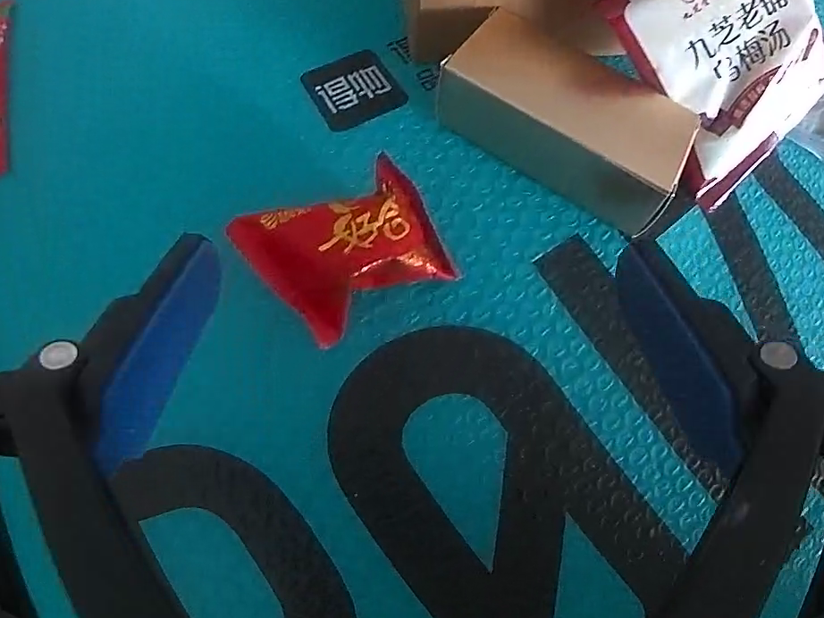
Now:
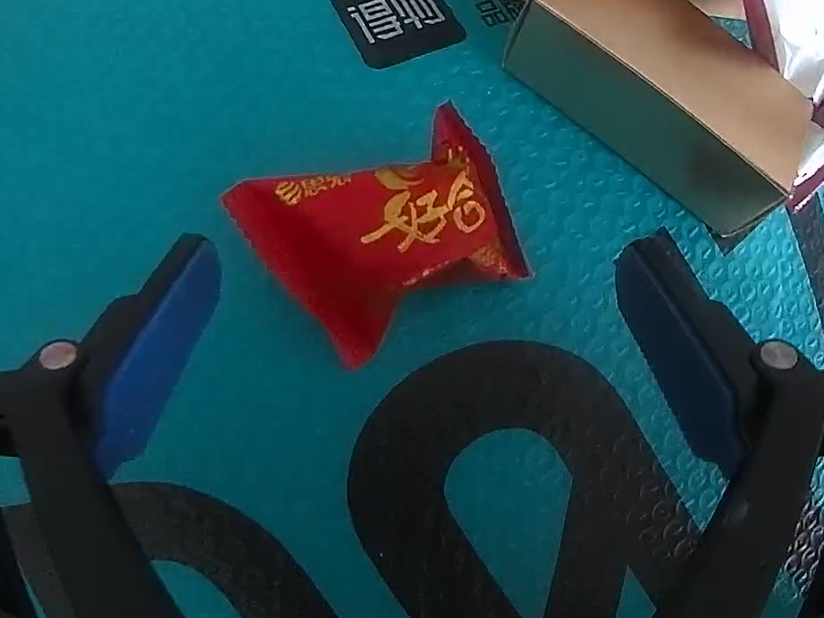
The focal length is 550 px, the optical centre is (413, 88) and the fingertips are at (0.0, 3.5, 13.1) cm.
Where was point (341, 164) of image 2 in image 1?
[308, 200]
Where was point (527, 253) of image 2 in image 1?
[455, 258]
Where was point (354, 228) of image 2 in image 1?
[315, 242]
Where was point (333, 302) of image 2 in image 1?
[307, 298]
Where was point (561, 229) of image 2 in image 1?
[487, 240]
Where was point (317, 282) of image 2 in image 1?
[296, 285]
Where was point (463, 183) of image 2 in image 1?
[390, 205]
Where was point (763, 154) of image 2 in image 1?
[649, 167]
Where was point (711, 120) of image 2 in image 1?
[599, 145]
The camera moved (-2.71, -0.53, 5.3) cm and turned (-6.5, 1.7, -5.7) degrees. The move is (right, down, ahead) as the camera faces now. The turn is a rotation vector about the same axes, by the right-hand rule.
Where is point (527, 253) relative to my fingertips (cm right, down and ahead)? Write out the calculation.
In image 1: (455, 258)
Lens distortion: small
With the camera's turn undone = (455, 258) rotated by (6.5, -1.7, 5.7) degrees = (424, 194)
Shift in x = 424 - 527 = -103 px
Pixels from centre = 424 - 413 = 11 px
Depth = (focal length * move right - pixels from centre * move ahead) / shift = (550 * (-2.71) - 11 * 5.3) / (-103) = (-1490.5 - 58.3) / (-103) = -1548.8 / (-103) = 15.0 cm
Right of the camera: about 3.3 cm
Down from the camera: about 4.7 cm
Offset = (right, down, depth) - fingertips = (3.3, 4.7, 15.0) - (0.0, 3.5, 13.1) = (3.3, 1.2, 1.9) cm
Would closing now pinch that exact spot? no
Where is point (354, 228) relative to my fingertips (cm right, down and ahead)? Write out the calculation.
In image 1: (315, 242)
Lens distortion: small
With the camera's turn undone = (315, 242) rotated by (6.5, -1.7, 5.7) degrees = (289, 166)
Shift in x = 289 - 354 = -65 px
Pixels from centre = 289 - 413 = -124 px
Depth = (focal length * move right - pixels from centre * move ahead) / shift = (550 * (-2.71) - (-124) * 5.3) / (-65) = (-1490.5 - (-657.2)) / (-65) = -833.3 / (-65) = 12.8 cm
Right of the camera = (x - centre x) * depth / focal length = (354 - 413) * 12.8 / 550 = -1.4 cm
Down from the camera = (y - centre y) * depth / focal length = (228 - 88) * 12.8 / 550 = 3.3 cm
Offset = (right, down, depth) - fingertips = (-1.4, 3.3, 12.8) - (0.0, 3.5, 13.1) = (-1.4, -0.2, -0.3) cm
Would closing now pinch that exact spot? yes
